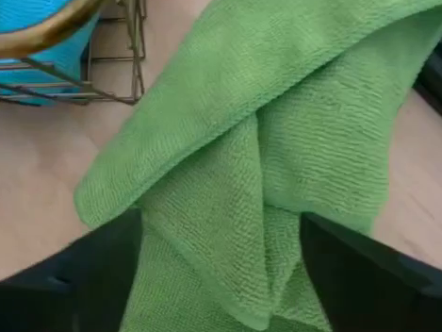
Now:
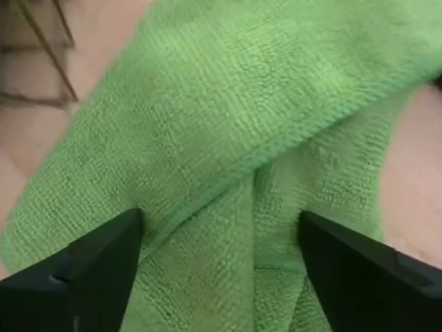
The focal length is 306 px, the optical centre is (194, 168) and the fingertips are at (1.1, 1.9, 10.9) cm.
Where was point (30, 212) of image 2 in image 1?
[97, 171]
